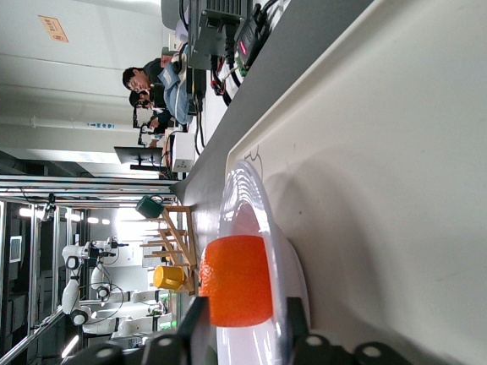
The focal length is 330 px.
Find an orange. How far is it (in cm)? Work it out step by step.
Location: (238, 280)
Edges: (230, 236), (238, 327)
Apparent span = √((238 - 230)² + (327 - 236)²) = 91 px
True span ≈ 5.6 cm
Depth = focal length · true span / apparent span = 330 · 5.6 / 91 = 20.3 cm
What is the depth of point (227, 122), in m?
0.527
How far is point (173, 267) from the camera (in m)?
0.978
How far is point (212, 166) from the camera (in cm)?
65.1
